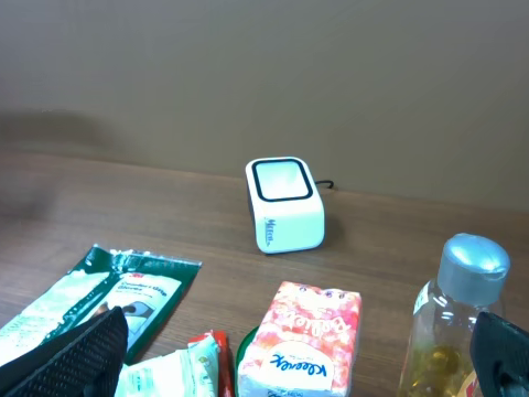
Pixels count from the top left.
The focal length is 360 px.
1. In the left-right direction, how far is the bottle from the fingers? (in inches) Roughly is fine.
Close to 3 inches right.
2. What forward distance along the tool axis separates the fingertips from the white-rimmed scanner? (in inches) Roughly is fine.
13 inches.
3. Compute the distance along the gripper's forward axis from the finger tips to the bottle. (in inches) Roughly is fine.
About 3 inches, forward only.
